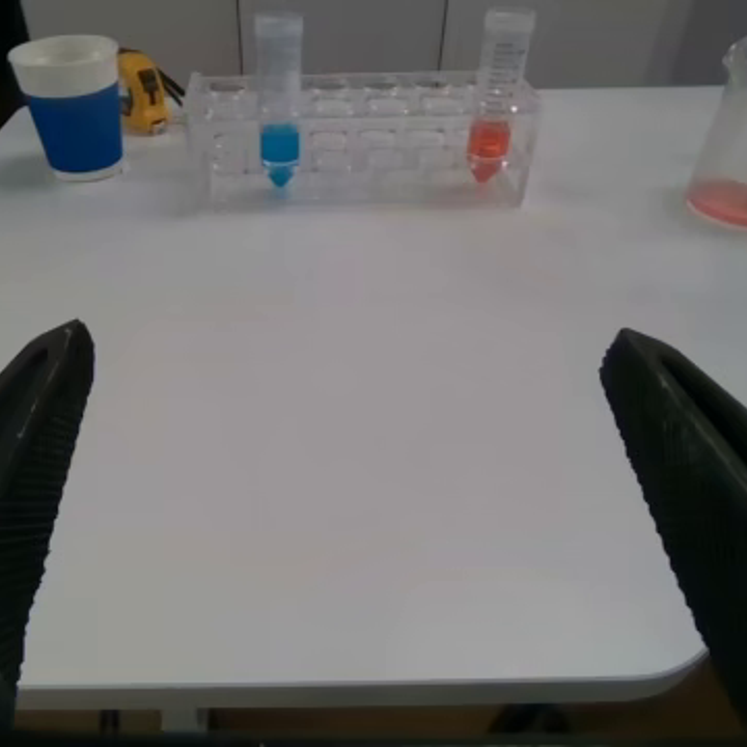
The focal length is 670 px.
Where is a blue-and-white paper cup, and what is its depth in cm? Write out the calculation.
Location: (77, 137)
Edge pixels: (32, 109), (119, 106)
Apparent size = sqrt((119 - 32)^2 + (109 - 106)^2) = 87 px
True size: about 6.2 cm
Distance from the camera = focal length * true size / apparent size = 670 * 6.2 / 87 = 47.7 cm
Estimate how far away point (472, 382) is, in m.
0.337
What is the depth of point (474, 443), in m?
0.305
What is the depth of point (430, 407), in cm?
32.4
